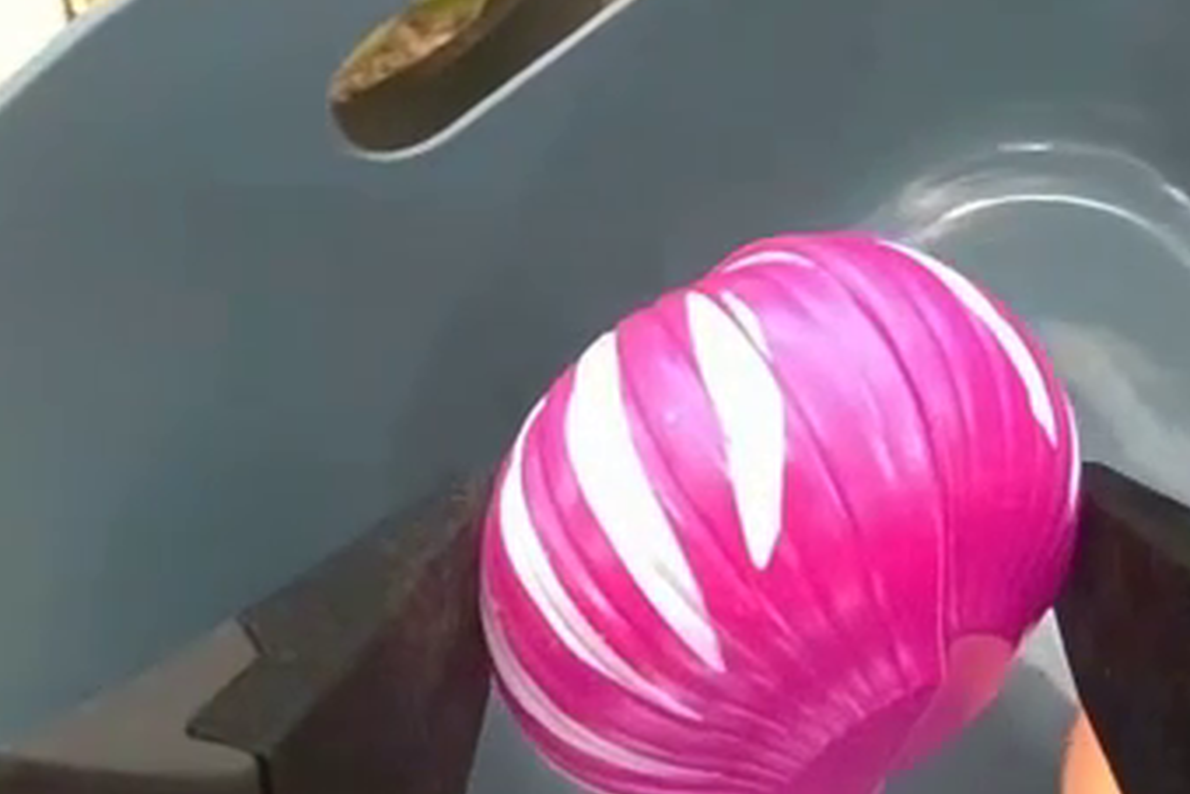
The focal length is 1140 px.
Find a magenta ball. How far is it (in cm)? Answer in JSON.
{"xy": [782, 529], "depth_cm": 7.9}
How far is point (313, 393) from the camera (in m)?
0.150
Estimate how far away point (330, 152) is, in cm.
13.4
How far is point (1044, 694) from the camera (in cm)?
17.3
